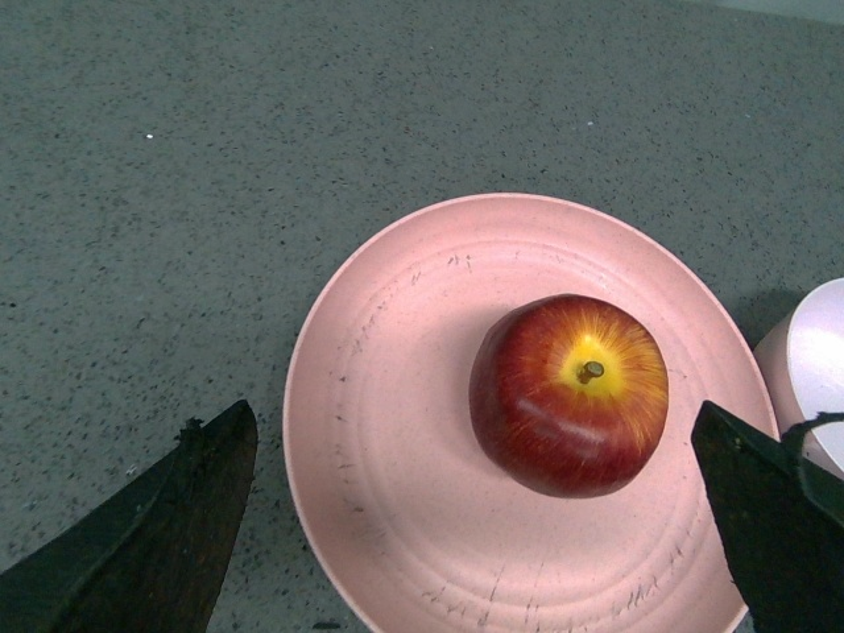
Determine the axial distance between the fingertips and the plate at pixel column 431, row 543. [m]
around 0.07 meters
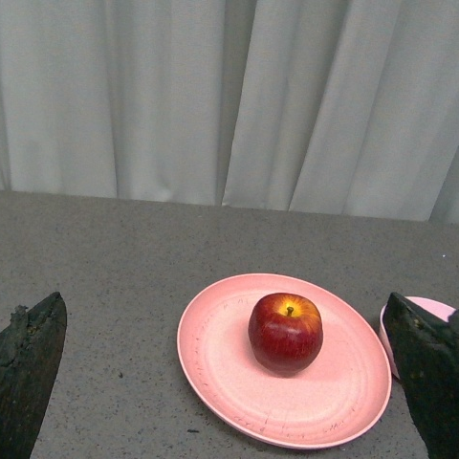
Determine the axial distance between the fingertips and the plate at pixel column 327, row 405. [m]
around 0.17 meters
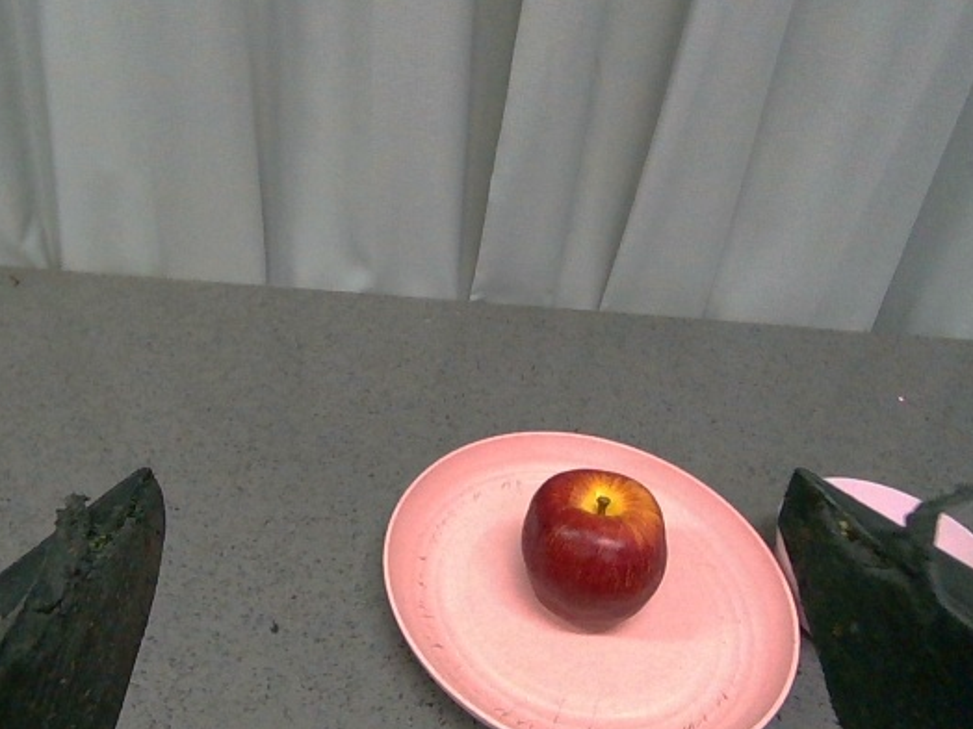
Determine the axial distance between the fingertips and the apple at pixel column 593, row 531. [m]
around 0.20 meters
